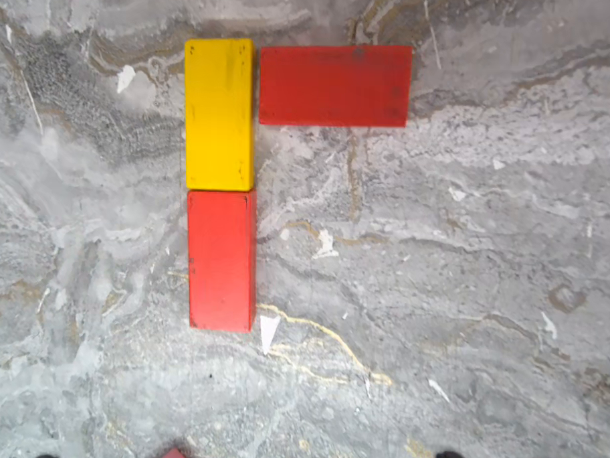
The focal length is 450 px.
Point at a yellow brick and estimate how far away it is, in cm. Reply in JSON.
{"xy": [219, 115], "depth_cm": 19.4}
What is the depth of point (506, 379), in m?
0.21
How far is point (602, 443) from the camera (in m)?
0.20
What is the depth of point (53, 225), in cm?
23.2
